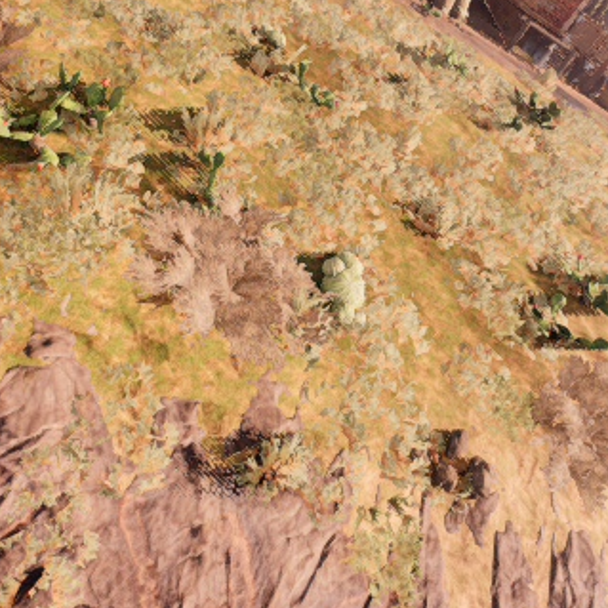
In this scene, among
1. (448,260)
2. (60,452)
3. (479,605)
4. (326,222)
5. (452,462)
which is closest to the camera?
(60,452)

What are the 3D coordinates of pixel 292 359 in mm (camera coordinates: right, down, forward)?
(-78, 394, 4655)

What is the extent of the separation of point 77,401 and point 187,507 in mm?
949

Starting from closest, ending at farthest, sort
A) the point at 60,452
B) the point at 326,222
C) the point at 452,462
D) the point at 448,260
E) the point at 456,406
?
the point at 60,452 → the point at 452,462 → the point at 456,406 → the point at 326,222 → the point at 448,260

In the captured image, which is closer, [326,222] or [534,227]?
[326,222]

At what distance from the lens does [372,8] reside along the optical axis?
9.23 metres

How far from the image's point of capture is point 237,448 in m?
4.19

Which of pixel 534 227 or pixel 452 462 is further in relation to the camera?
pixel 534 227

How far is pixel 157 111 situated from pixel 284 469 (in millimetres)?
3556

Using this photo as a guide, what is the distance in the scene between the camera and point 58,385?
3926 mm

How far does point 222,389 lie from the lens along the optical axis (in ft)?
14.1

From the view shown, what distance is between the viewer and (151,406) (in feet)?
13.1

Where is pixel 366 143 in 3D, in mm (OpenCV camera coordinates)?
(726, -1852, 6805)

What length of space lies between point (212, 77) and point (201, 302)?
3.47 meters

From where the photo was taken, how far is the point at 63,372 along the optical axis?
3969 mm

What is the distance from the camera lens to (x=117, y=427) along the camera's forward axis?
395cm

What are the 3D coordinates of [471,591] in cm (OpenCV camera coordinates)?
(119, 200, 447)

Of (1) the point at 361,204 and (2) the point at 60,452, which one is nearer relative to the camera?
(2) the point at 60,452

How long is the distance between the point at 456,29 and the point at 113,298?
10.6 meters

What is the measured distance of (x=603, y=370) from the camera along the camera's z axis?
5.58m

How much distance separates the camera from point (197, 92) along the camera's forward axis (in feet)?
20.4

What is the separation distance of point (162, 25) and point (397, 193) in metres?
3.20

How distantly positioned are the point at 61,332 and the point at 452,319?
345 cm
